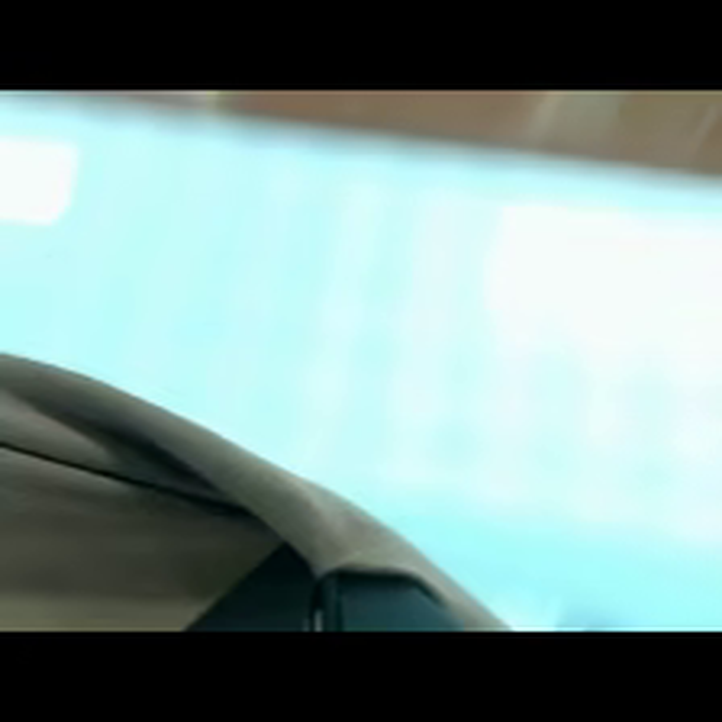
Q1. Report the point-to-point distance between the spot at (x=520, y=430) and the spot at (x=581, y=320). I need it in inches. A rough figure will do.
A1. They're about 5 inches apart.

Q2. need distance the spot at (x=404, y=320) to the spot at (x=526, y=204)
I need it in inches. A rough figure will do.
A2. It's about 7 inches.

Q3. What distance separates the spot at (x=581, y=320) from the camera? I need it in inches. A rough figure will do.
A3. The camera is 25 inches from the spot at (x=581, y=320).

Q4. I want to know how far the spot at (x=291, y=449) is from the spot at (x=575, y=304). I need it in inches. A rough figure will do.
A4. The distance is about 11 inches.

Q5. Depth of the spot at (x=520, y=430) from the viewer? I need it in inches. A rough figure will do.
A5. The camera is 24 inches from the spot at (x=520, y=430).

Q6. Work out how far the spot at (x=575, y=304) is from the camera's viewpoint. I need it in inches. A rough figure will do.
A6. I'd say 26 inches.

